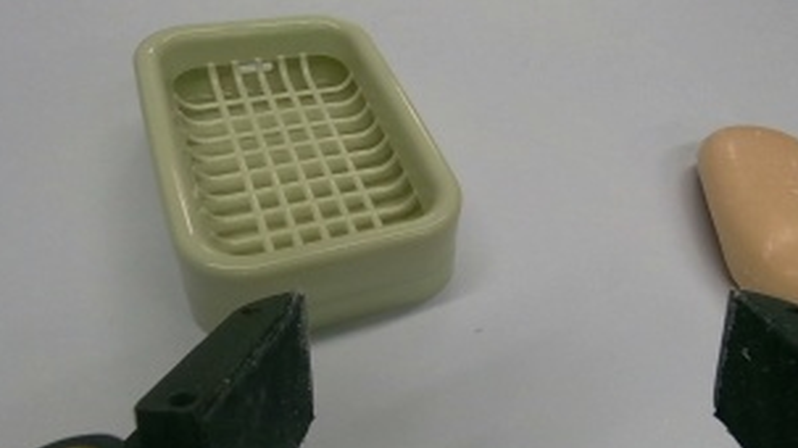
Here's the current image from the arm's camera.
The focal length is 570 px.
How wide is the dish, for grasping purposes in centimeters?
Answer: 8.0 centimeters
Could you work out the distance between the dish at (293, 162) and the soap at (783, 212) in centimeters?
Answer: 17.4 centimeters
